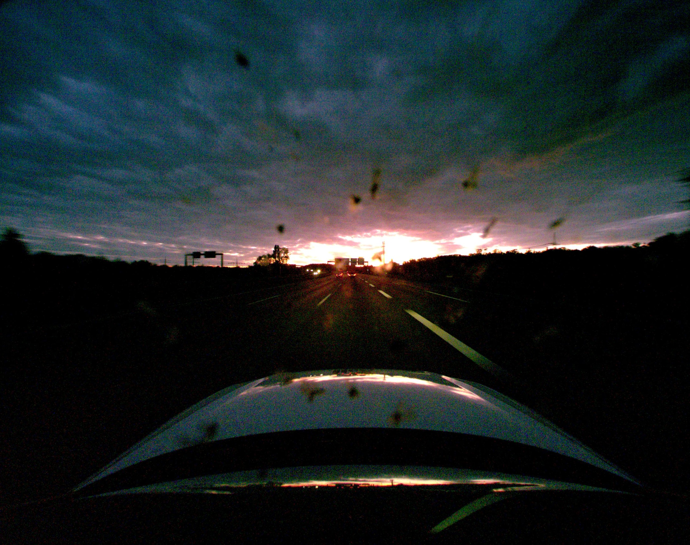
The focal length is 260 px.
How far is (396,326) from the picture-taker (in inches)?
277

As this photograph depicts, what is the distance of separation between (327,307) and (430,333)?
5.94 m

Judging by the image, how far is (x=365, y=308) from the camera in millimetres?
10722

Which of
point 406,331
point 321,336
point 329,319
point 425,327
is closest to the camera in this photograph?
point 321,336

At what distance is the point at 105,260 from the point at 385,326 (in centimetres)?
7305

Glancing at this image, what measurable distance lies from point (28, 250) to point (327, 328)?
214 ft

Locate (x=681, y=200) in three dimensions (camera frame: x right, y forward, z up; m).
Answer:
(31.62, 24.62, 6.62)

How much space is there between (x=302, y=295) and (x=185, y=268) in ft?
225

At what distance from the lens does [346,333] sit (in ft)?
20.8

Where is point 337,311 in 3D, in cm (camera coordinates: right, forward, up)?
(-47, 1003, -155)

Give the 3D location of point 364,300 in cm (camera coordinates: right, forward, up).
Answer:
(81, 1393, -154)

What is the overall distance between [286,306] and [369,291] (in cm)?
891

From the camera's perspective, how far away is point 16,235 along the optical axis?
43.2m

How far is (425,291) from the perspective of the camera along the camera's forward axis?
18.3m

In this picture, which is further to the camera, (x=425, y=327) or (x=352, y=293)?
(x=352, y=293)

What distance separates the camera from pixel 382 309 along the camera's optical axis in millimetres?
10237

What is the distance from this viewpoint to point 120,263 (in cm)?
5956

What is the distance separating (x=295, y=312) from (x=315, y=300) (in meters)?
4.23

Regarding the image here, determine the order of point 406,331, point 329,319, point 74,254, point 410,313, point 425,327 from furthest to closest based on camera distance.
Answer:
point 74,254 > point 410,313 > point 329,319 > point 425,327 > point 406,331

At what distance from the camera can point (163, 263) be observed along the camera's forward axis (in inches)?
2653

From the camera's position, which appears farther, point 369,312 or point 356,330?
point 369,312

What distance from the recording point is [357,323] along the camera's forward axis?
7.58m

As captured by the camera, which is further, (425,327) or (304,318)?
(304,318)
